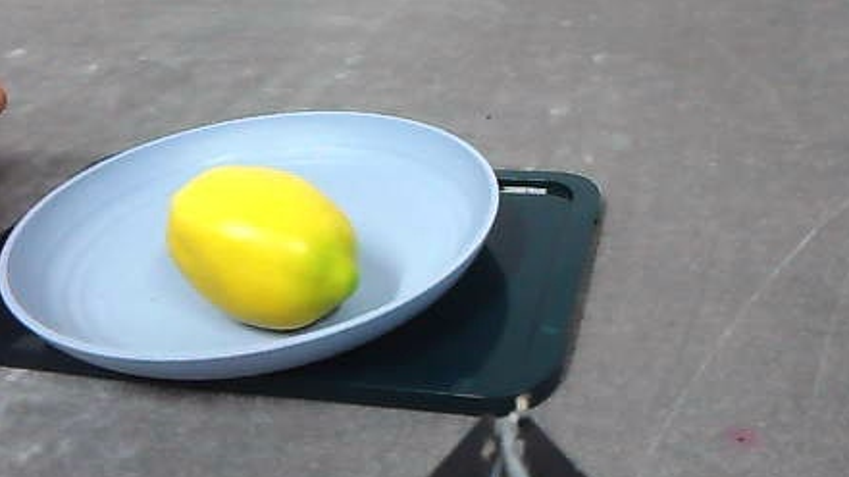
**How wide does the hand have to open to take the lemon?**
about 72 millimetres

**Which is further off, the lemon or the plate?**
the plate

